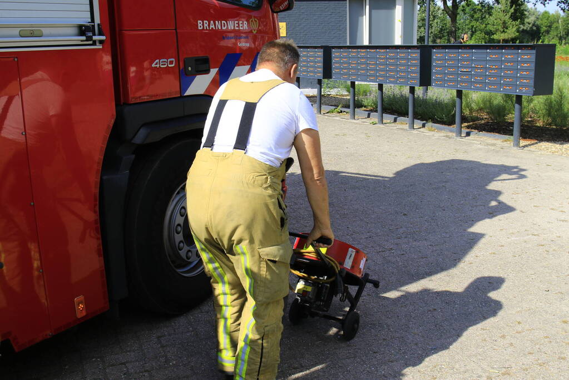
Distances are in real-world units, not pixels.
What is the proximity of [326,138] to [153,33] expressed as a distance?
23.9 ft

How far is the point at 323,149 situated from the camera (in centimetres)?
982

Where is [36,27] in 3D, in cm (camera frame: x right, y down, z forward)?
(-117, -77, 292)

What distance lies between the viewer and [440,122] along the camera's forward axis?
11.9 m

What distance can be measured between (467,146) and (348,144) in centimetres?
188

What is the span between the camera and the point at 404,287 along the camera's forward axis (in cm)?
471

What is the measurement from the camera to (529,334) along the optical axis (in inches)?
156

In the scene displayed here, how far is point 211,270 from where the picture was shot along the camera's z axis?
3254 millimetres

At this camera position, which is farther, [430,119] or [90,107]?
[430,119]

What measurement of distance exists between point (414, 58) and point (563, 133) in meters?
2.80

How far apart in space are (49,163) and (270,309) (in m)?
1.31

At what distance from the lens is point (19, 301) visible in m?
2.96

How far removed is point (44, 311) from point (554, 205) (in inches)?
212

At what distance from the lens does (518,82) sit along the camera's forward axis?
8992mm

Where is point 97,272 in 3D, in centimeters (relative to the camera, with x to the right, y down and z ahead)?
(-103, 45, 340)

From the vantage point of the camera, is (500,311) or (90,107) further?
(500,311)

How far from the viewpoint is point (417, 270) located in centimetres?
502

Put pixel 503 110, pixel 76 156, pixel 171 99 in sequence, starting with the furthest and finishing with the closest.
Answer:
pixel 503 110
pixel 171 99
pixel 76 156

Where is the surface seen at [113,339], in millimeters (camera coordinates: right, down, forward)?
(-1081, 944, 3912)

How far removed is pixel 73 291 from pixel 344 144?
7307 millimetres

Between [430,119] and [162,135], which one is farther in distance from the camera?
[430,119]

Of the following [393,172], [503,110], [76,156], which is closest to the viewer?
[76,156]

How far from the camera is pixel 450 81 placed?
1023cm
